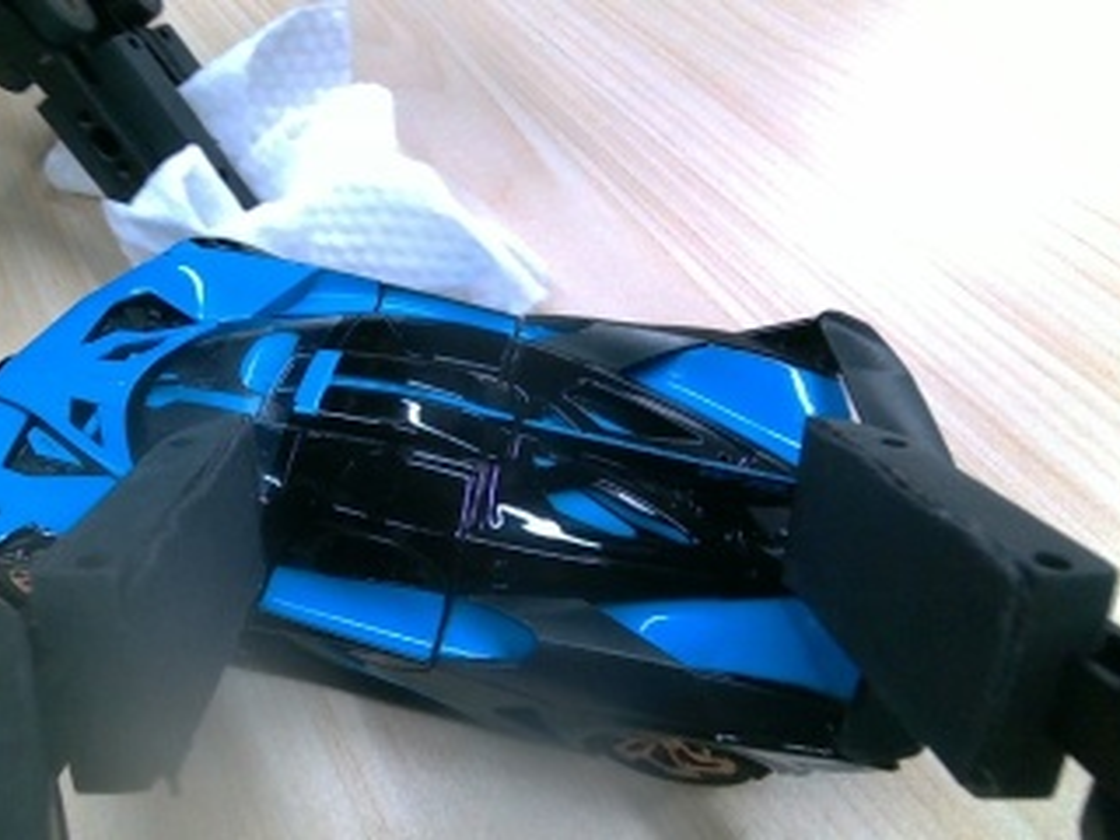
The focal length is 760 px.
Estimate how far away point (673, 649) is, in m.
0.09
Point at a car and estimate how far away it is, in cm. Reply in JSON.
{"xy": [526, 467], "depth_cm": 9.1}
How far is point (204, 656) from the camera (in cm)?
7.4
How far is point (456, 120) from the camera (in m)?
0.21
